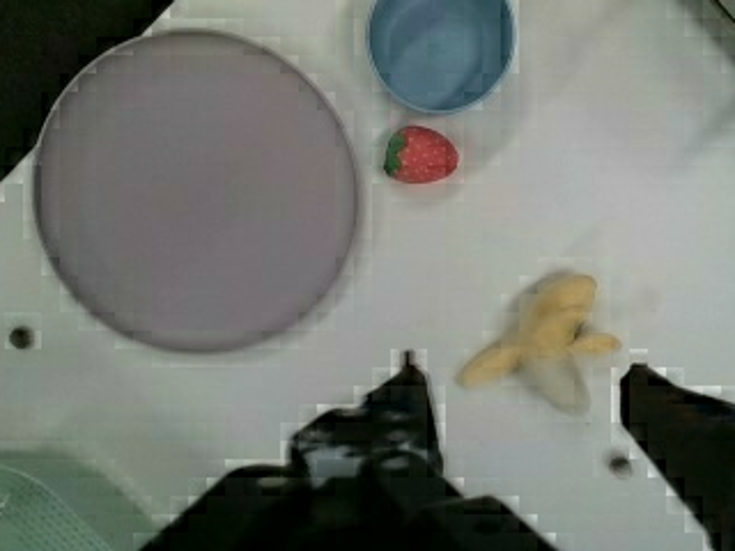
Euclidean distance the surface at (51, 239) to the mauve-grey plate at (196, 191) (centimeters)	12
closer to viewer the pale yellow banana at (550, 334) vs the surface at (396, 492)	surface at (396, 492)
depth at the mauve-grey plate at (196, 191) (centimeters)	57
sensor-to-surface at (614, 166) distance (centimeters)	57
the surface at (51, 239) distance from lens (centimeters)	57
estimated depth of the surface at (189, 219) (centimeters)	57
